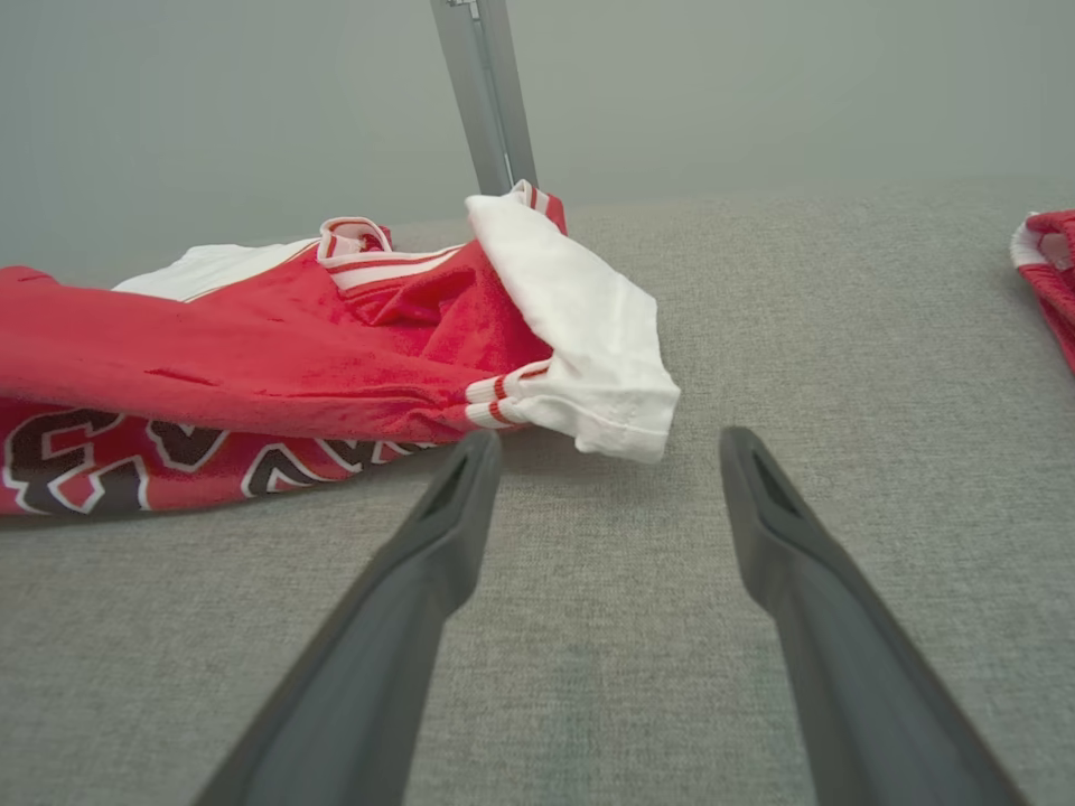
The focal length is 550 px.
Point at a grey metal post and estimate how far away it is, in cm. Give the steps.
Pixel: (482, 71)
Endpoints: (457, 99), (518, 83)
Apparent size = √((518 - 457)² + (99 - 83)²) = 63 px
Physical size ≈ 7.1 cm
Depth = focal length · physical size / apparent size = 550 · 7.1 / 63 = 62.0 cm
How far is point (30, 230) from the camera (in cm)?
73.8
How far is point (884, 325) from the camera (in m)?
0.231
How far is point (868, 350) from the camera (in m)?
0.219
